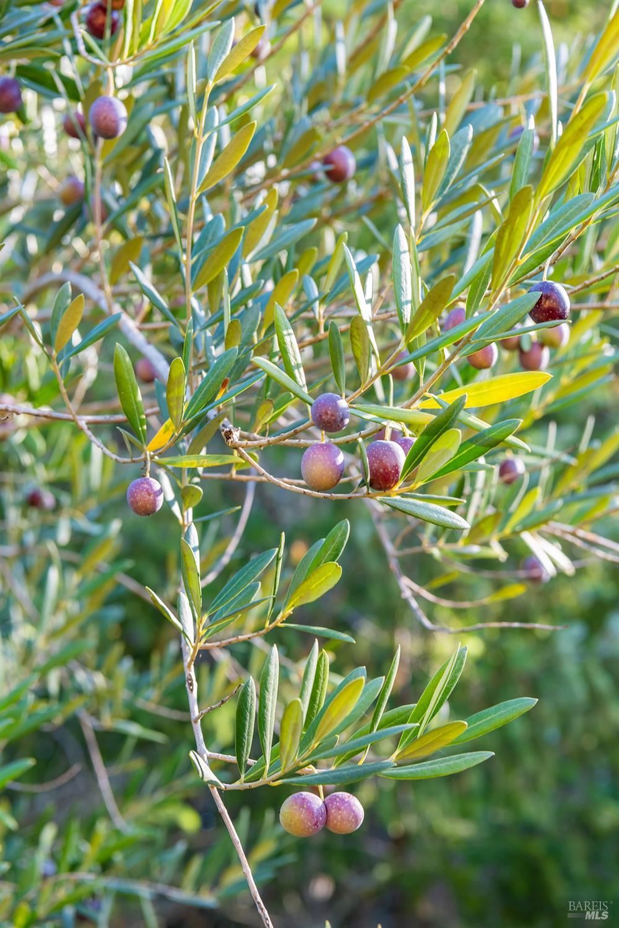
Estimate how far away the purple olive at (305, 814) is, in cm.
94.3
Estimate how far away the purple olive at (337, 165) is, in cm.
125.9
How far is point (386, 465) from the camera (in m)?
0.927
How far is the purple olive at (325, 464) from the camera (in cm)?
93.3
